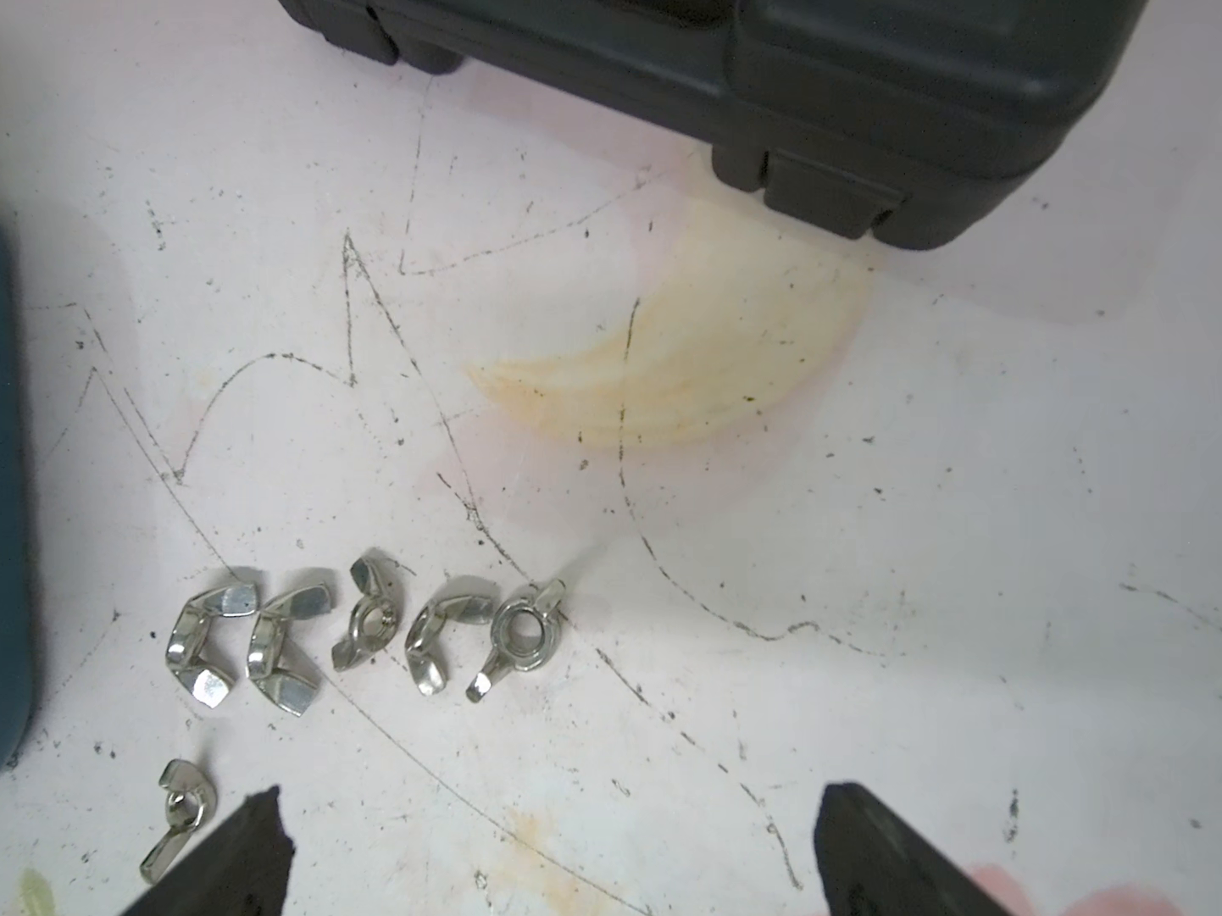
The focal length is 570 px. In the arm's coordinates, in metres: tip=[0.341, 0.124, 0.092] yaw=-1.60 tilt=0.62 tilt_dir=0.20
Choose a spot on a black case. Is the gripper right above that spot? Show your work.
Black case: at (882, 108)
Where the gripper would land: (593, 713)
Offset right in the picture: about 0.065 m
Offset up in the picture: about 0.128 m
Picture right, in the arm's axes = (cos(yaw), sin(yaw)) = (cos(-1.60), sin(-1.60)) = (-0.029, -1.000)
Picture up, in the arm's axes = (-sin(yaw), cos(yaw)) = (1.000, -0.029)
Move = offset right * picture right + offset up * picture up = 0.065 * (-0.029, -1.000) + 0.128 * (1.000, -0.029) = (0.126, -0.069) m
Goal = tip + move = (0.341, 0.124) + (0.126, -0.069) = (0.467, 0.055) m
Distance to move = sqrt(0.126^2 + (-0.069)^2) = 0.144 m
Lined up (within 0.02 m)? 0.144 >= 0.02, so no
